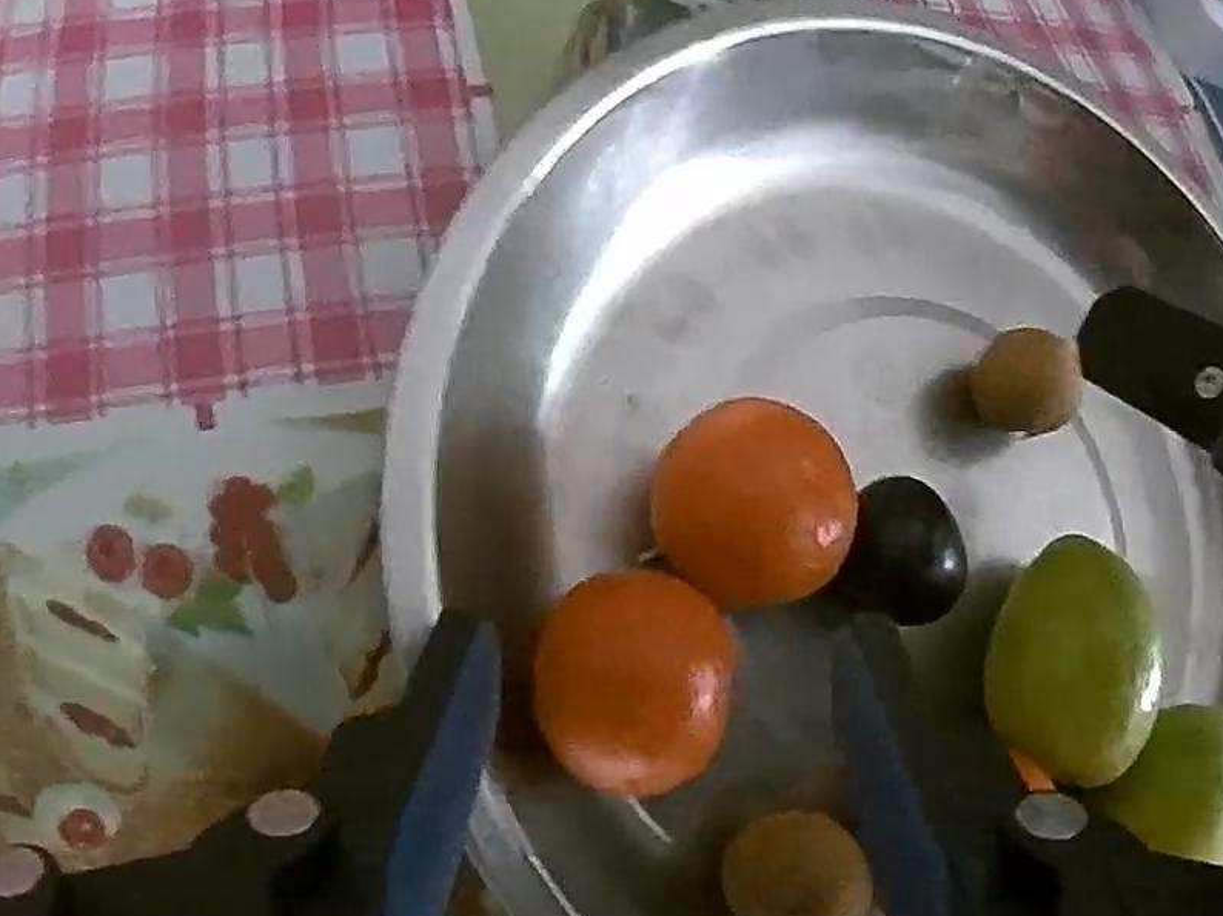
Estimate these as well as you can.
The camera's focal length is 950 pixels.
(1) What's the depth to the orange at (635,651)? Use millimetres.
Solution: Somewhere near 135 mm.
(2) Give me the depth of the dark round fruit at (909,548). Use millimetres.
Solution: Around 166 mm.
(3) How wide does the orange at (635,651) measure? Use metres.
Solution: I'd estimate 0.030 m.
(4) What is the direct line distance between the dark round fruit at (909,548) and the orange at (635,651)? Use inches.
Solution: Approximately 2.3 in.
